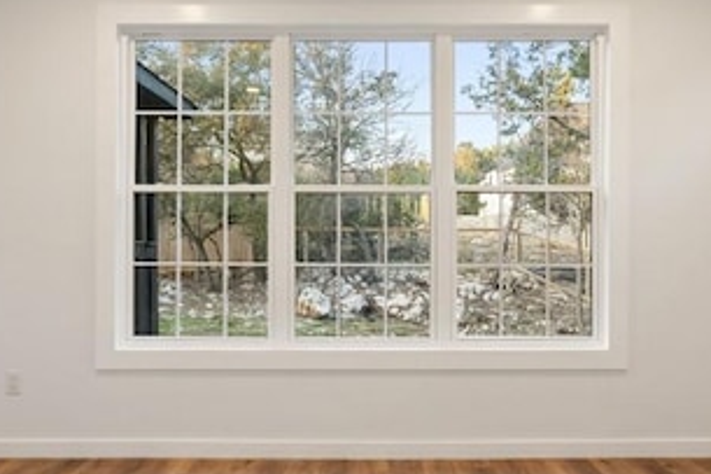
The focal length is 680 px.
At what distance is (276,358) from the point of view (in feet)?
11.9

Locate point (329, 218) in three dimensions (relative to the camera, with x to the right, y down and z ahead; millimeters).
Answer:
(-136, -105, 3774)

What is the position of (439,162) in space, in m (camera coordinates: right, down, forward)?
(0.47, -0.41, 3.72)

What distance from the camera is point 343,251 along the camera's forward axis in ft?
12.4

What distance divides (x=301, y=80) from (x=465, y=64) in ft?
2.98

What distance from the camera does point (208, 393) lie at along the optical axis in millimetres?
3630

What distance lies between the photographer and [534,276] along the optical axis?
374 cm

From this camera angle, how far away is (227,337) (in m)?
3.77

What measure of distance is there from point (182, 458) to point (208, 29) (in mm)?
2280

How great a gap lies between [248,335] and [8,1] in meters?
2.18

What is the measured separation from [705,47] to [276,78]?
91.2 inches

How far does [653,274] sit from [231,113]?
2.44 m

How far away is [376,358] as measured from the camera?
3601 mm

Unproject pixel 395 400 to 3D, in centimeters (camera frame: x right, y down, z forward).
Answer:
(22, 86, 360)

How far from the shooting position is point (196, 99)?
3780mm

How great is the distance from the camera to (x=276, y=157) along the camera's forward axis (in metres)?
3.73

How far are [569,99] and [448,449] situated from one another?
202cm

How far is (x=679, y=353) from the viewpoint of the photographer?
3.57 metres
